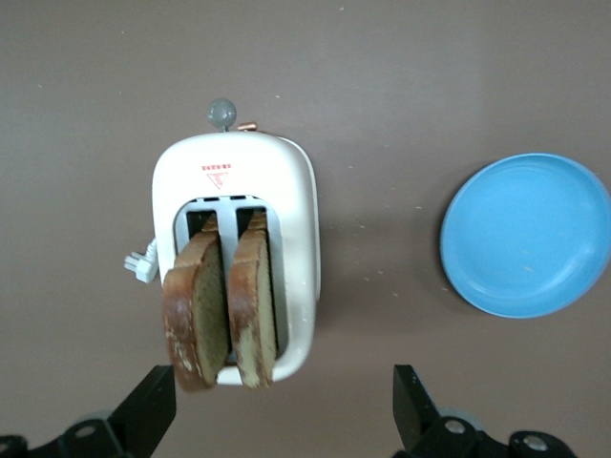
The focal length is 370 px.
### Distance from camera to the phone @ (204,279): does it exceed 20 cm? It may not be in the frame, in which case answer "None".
None

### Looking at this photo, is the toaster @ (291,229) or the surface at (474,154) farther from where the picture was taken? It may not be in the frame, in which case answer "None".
The surface at (474,154), by depth.

